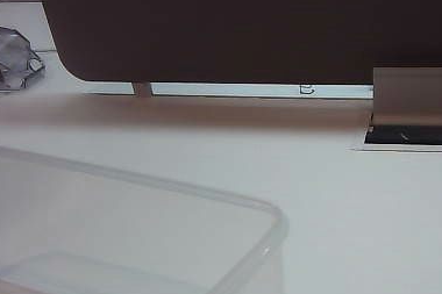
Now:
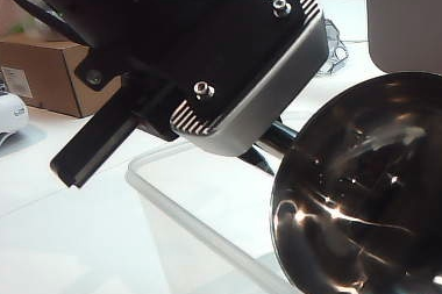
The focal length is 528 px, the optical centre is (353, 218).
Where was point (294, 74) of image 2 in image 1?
moved
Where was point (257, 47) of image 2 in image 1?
moved
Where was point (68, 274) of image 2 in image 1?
out of view
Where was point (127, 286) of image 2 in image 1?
out of view
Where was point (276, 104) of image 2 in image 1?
moved
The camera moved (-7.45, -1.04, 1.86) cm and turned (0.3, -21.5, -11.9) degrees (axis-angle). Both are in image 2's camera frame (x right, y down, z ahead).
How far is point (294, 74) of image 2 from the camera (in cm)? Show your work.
Match in image 1: it moved, so can't triangulate
Depth by eye ≈ 21.0 cm
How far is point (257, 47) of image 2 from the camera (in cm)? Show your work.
Match in image 1: it moved, so can't triangulate
Depth by eye ≈ 20.4 cm
